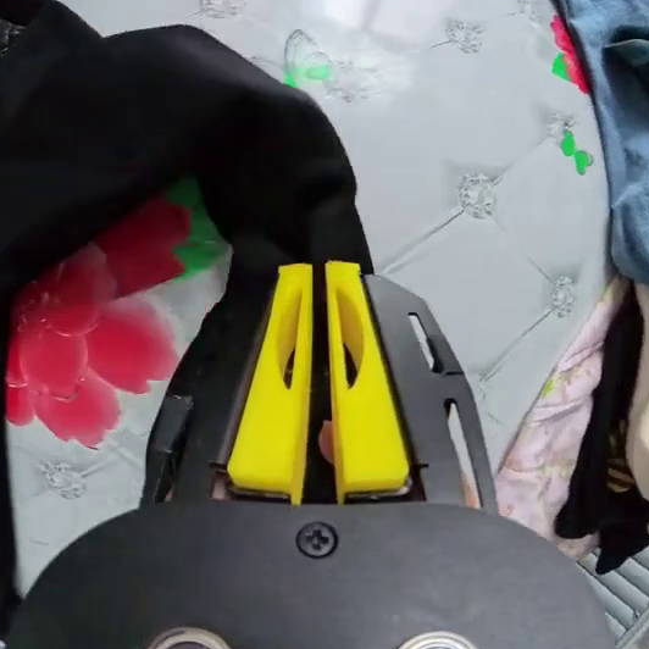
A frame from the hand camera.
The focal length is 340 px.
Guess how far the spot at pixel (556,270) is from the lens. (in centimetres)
29.4
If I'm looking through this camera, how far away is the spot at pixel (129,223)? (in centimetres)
22.0
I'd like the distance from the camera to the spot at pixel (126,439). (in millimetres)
242
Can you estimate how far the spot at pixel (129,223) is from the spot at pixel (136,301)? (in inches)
2.3
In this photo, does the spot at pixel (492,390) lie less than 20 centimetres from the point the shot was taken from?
No.
